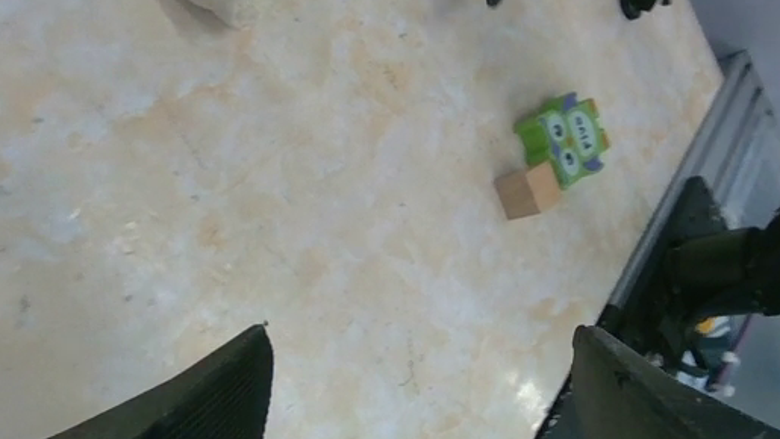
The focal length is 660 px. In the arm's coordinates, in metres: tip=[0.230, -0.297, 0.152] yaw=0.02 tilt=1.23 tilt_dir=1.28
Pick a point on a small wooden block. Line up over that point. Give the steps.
Small wooden block: pixel (526, 186)
Where the gripper would land: (192, 375)
Gap right in the picture ≈ 0.175 m
Gap up in the picture ≈ 0.113 m
Picture right, in the arm's axes = (cos(yaw), sin(yaw)) = (cos(0.02), sin(0.02)) = (1.000, 0.020)
Picture up, in the arm's axes = (-sin(yaw), cos(yaw)) = (-0.020, 1.000)
Move = gap right × picture right + gap up × picture up = 0.175 × (1.000, 0.020) + 0.113 × (-0.020, 1.000) = (0.173, 0.117) m
Goal = tip + move = (0.230, -0.297) + (0.173, 0.117) = (0.403, -0.180) m
Distance to move = √(0.173² + 0.117²) = 0.209 m
Lined up already (within 0.02 m)? 0.209 ≥ 0.02, so no
